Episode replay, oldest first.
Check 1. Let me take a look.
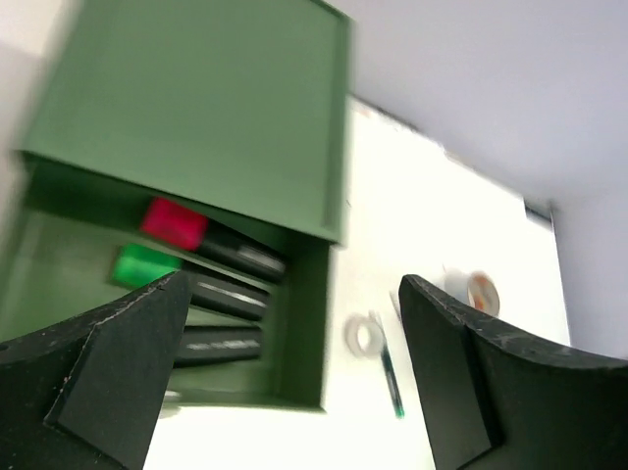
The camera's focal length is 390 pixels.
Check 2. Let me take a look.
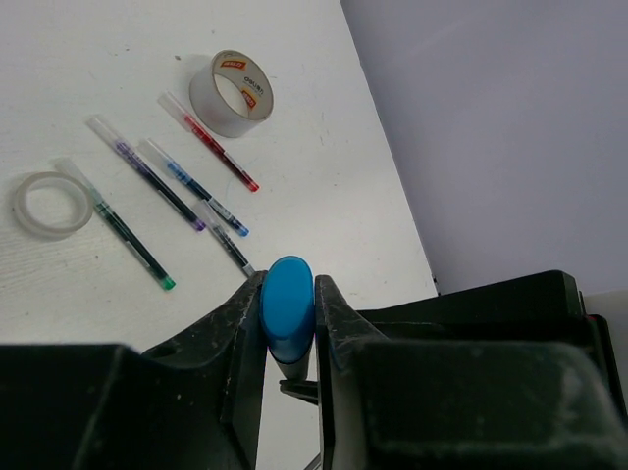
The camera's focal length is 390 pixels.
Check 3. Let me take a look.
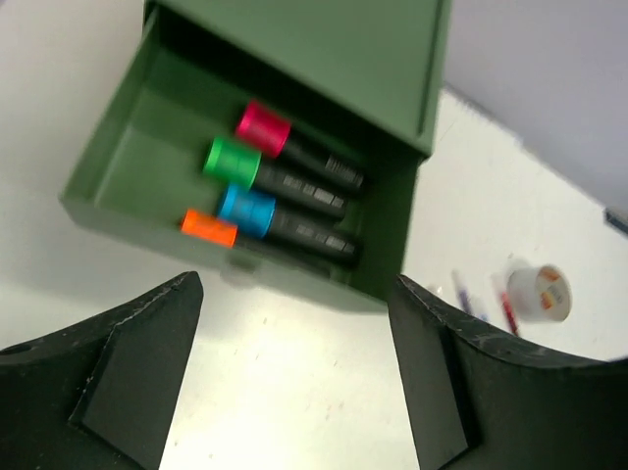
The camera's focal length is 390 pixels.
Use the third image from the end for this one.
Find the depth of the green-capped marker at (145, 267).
Around 24.1 centimetres

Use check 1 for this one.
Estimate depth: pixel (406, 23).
Around 50.3 centimetres

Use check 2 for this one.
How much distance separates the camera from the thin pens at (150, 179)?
Around 36.6 centimetres

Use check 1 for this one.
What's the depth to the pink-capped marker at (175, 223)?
Around 25.4 centimetres

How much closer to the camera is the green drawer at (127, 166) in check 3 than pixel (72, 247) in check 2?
7.7 centimetres

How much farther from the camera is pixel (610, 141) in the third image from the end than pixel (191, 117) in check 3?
42.8 centimetres

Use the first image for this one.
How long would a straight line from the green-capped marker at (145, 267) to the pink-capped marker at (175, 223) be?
Around 3.4 centimetres

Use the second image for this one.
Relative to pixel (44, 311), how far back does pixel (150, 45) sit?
Around 11.0 centimetres

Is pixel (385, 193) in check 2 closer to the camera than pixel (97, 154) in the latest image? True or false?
False

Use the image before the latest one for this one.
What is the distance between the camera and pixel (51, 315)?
Around 29.3 centimetres

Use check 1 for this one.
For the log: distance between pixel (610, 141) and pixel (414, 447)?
Around 63.1 centimetres

